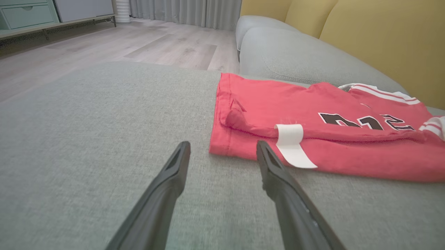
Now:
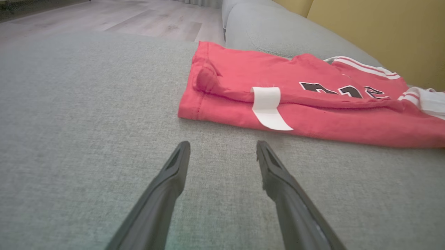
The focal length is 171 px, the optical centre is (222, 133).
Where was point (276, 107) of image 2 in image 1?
[299, 143]
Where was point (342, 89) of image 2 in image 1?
[361, 120]
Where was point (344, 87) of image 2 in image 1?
[363, 118]
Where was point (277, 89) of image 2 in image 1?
[300, 126]
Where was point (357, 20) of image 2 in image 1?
[372, 40]
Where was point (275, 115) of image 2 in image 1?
[298, 151]
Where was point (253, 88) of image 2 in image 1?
[277, 125]
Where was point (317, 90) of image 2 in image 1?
[337, 122]
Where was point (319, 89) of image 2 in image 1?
[339, 120]
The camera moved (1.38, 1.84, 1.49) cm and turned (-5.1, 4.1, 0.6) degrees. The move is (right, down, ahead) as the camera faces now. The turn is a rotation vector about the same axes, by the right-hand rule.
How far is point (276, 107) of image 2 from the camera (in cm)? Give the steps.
Match in image 1: (299, 143)
Lens distortion: small
Without the rotation = (299, 143) rotated by (5.1, -4.1, -0.6) degrees = (285, 127)
Disparity in y = 127 − 107 = 20 px
Pixels from centre = 127 − 133 = -6 px
Depth = (focal length × move down − pixels from centre × move ahead) / disparity = (171 × 1.84 − (-6) × 1.49) / 20 = (314.64 − (-8.94)) / 20 = 323.58 / 20 = 16.2 cm
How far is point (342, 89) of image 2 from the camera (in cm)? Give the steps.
Match in image 1: (361, 120)
Lens distortion: small
Without the rotation = (361, 120) rotated by (5.1, -4.1, -0.6) degrees = (343, 104)
Disparity in y = 104 − 89 = 15 px
Pixels from centre = 104 − 133 = -29 px
Depth = (focal length × move down − pixels from centre × move ahead) / disparity = (171 × 1.84 − (-29) × 1.49) / 15 = (314.64 − (-43.21)) / 15 = 357.85 / 15 = 23.9 cm
